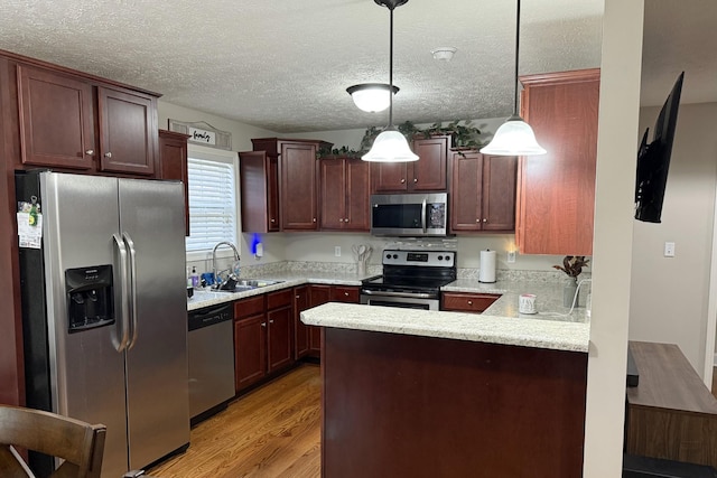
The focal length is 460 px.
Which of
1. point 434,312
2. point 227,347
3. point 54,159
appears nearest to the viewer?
point 434,312

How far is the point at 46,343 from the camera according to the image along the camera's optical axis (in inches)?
89.1

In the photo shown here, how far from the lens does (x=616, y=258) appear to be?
4.74 ft

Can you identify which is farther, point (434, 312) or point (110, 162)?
point (110, 162)

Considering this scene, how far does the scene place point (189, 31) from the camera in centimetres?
226

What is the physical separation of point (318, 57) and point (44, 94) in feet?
4.71

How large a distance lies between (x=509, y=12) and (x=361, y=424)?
191 cm

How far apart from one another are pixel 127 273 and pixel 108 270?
0.31ft

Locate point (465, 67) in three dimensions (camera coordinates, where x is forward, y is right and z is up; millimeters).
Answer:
(2791, 653, 1046)

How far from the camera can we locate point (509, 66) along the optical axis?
2764 mm

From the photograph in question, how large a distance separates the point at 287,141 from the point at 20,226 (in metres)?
2.72

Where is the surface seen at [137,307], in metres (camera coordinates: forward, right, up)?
(2.59, -1.25, -0.39)

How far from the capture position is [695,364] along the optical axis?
3.96m

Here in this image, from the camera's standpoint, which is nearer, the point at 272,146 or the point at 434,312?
the point at 434,312

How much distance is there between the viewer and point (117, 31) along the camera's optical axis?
7.39 ft

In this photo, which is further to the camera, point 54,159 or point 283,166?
point 283,166

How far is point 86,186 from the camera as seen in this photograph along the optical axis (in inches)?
92.4

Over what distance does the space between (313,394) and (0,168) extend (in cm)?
274

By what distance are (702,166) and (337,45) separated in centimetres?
333

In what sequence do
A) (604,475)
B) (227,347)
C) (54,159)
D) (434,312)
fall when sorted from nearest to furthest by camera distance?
(604,475) < (434,312) < (54,159) < (227,347)

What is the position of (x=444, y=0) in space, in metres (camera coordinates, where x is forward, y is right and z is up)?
(1.92, 0.36, 1.00)

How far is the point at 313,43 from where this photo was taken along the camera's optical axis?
2408 millimetres

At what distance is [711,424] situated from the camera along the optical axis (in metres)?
1.81
